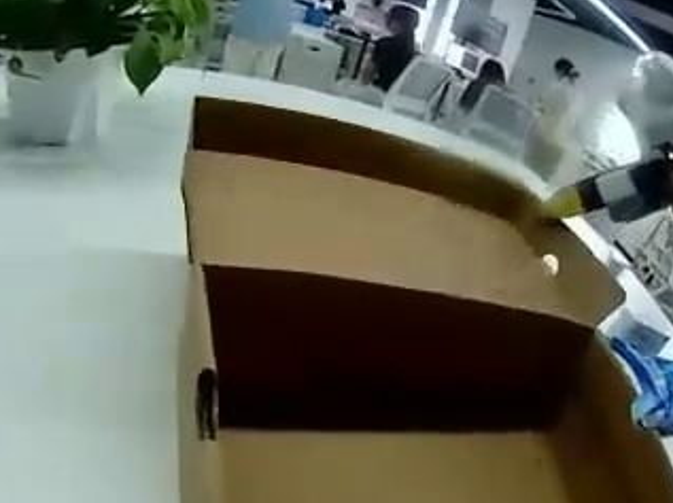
how far away is the spot at (459, 128) from the spot at (353, 334)
Report lengths in inches. Number only.
124.2
which is deeper the spot at (3, 495) or the spot at (461, 41)
spot at (461, 41)
I need to know: is the spot at (60, 24) nearer the camera than the spot at (438, 90) is? Return a boolean.
true
